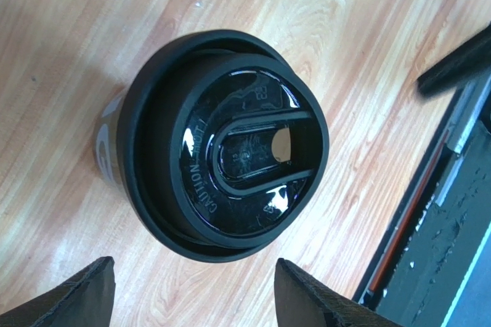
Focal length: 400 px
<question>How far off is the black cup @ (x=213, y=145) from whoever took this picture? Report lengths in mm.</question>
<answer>Approximately 136mm.</answer>
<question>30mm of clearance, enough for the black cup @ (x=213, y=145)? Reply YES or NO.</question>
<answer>NO</answer>
